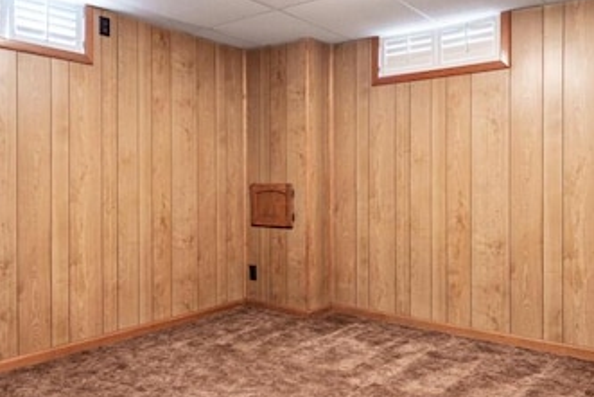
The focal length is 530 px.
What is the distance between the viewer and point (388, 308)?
4.35 m

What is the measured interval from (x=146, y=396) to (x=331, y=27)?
2.93m

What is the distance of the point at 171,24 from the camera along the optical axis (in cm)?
404

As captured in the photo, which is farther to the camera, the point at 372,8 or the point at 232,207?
the point at 232,207

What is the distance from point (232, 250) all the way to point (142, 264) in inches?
38.3

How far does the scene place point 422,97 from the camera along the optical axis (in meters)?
4.18

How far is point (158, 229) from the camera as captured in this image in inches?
162

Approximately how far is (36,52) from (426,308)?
129 inches

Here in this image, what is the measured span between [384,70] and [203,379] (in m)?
2.77

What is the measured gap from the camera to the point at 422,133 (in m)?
4.18

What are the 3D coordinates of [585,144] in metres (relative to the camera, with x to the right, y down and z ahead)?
(1.88, -0.35, 3.51)

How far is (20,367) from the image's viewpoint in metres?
3.21

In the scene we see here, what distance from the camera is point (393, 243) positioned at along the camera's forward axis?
14.2 feet

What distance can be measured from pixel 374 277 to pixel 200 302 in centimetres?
147

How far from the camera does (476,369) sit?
325 centimetres

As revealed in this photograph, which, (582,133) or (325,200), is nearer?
(582,133)

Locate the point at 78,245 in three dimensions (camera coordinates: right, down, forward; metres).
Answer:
(-1.48, 0.32, 3.56)

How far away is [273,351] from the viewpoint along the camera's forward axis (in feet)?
11.7

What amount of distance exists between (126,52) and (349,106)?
1858mm

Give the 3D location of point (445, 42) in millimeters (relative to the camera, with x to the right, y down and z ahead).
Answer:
(1126, -1183, 4074)
